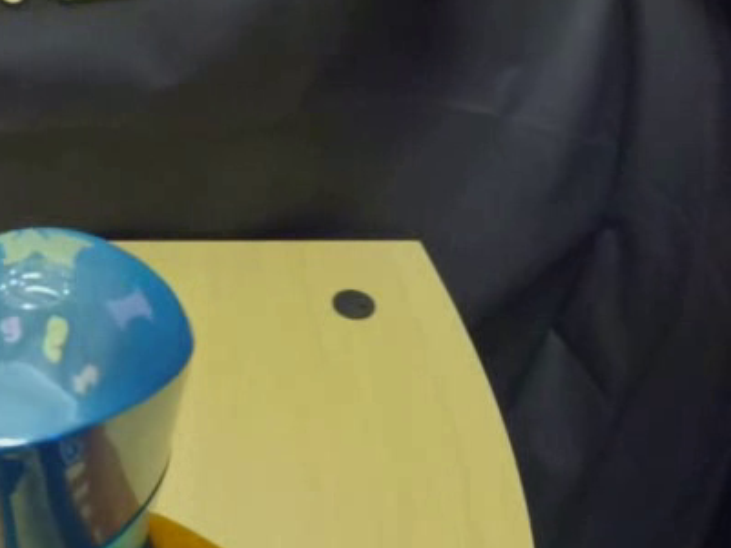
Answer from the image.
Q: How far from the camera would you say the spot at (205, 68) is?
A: 71.1 centimeters
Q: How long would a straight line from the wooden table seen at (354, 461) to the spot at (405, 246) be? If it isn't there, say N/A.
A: 41.6 centimeters
